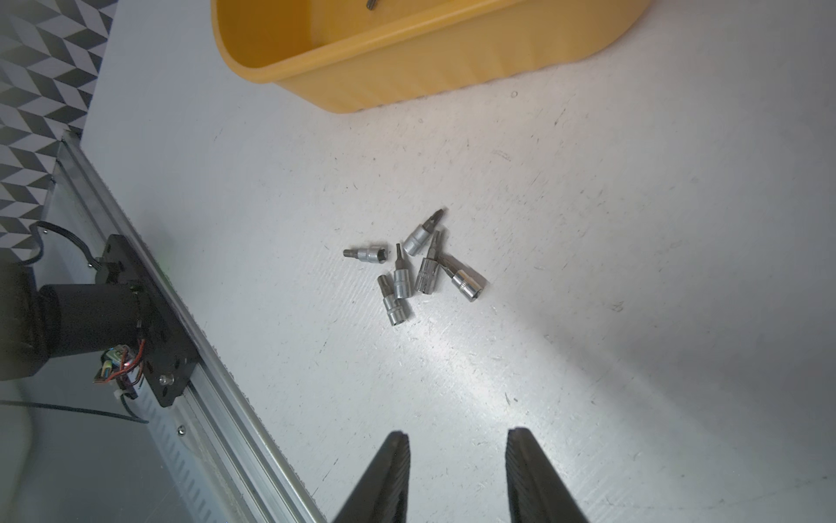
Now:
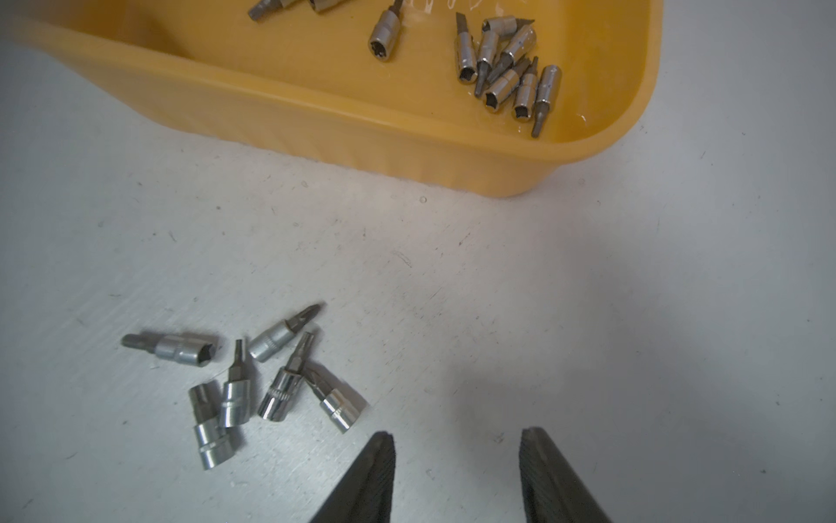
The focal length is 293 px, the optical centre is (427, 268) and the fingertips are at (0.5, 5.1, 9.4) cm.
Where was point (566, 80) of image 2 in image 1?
out of view
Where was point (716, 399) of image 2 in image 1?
out of view
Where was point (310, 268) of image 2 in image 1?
[433, 183]
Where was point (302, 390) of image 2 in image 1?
[440, 272]
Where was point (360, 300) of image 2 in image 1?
[472, 199]
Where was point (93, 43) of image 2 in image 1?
[289, 62]
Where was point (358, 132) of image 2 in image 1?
[437, 42]
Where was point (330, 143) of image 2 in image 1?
[426, 71]
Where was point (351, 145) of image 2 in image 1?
[440, 64]
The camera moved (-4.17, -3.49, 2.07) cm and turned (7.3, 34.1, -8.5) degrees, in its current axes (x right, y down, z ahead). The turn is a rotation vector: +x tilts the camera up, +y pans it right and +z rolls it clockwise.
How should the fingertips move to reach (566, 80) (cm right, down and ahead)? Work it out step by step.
In image 1: out of view, so can't triangulate
Depth by eye ≈ 17.2 cm
Right of the camera ≈ 8.2 cm
Down from the camera ≈ -10.3 cm
From the fingertips = (right, down, depth) - fingertips = (8.2, -10.3, 17.2) - (0.5, 5.1, 9.4) = (7.7, -15.4, 7.8) cm
Between the fingers? no
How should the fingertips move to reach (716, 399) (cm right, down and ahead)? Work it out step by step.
In image 1: out of view, so can't triangulate
Depth by eye ≈ 17.6 cm
Right of the camera ≈ 17.4 cm
Down from the camera ≈ 7.3 cm
From the fingertips = (right, down, depth) - fingertips = (17.4, 7.3, 17.6) - (0.5, 5.1, 9.4) = (16.9, 2.2, 8.2) cm
Between the fingers? no
